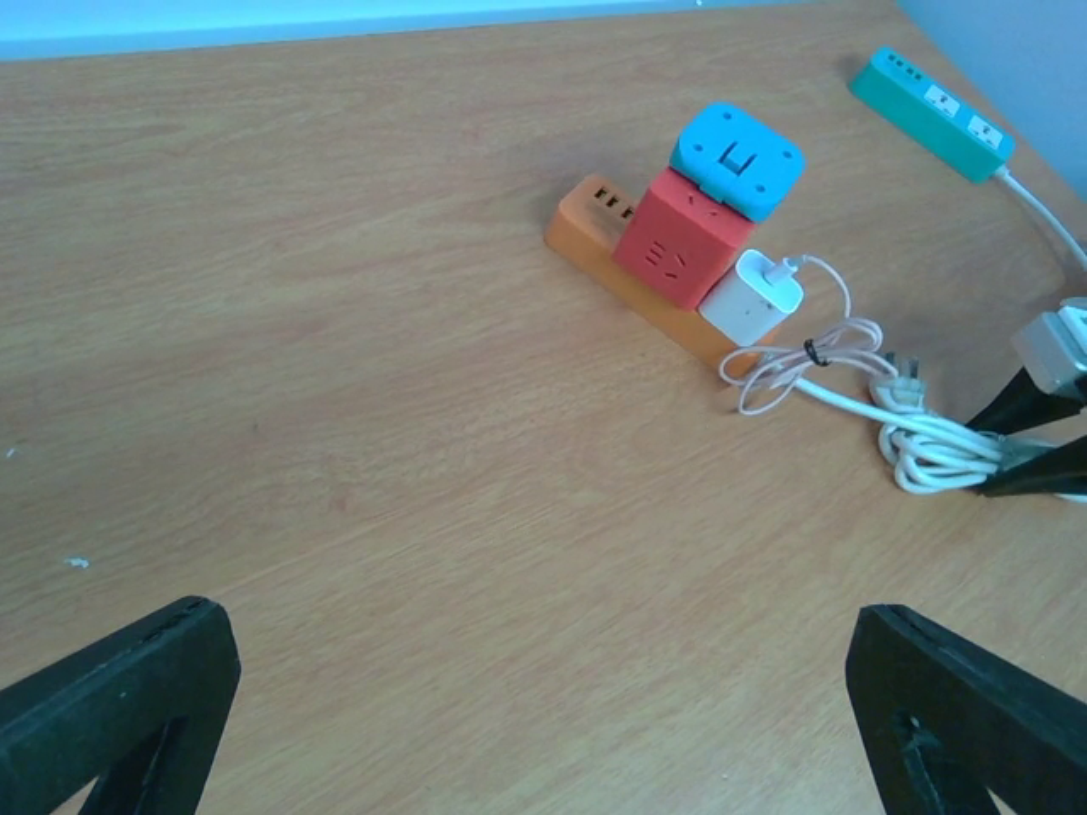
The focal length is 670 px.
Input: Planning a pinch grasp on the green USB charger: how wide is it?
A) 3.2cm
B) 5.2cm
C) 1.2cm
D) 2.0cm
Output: B
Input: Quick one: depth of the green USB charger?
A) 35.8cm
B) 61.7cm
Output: B
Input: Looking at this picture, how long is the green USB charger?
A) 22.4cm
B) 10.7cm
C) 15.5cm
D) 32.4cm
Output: C
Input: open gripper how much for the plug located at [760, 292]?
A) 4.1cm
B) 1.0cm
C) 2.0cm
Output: A
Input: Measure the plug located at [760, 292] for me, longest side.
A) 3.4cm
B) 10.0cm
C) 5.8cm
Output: C
